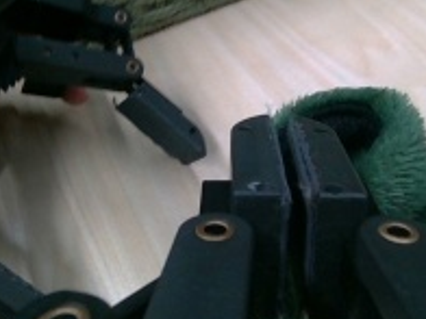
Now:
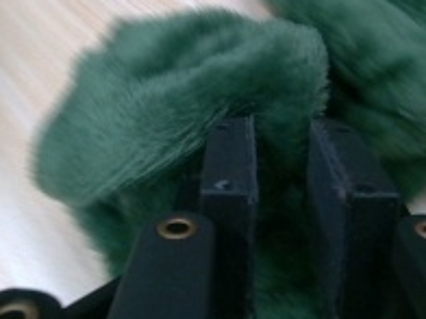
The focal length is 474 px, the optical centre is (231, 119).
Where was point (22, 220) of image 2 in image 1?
out of view
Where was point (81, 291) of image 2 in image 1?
out of view
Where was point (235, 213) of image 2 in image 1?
on the gripper
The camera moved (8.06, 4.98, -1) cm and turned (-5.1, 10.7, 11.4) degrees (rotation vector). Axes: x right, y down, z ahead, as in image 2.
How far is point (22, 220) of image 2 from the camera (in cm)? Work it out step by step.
Same point in image 1: out of view, so can't triangulate
Depth by eye ≈ 16.5 cm
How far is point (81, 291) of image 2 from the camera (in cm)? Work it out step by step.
Same point in image 1: out of view, so can't triangulate
Depth by eye ≈ 14.8 cm
